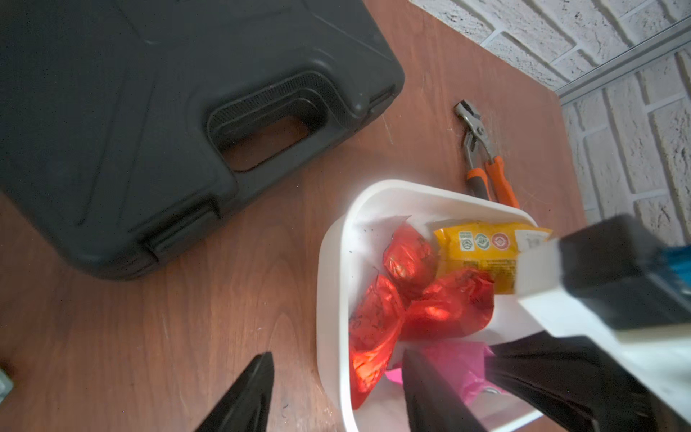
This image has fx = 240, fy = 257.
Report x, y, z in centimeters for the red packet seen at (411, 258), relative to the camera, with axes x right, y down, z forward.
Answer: (6.1, 3.0, 21.0)
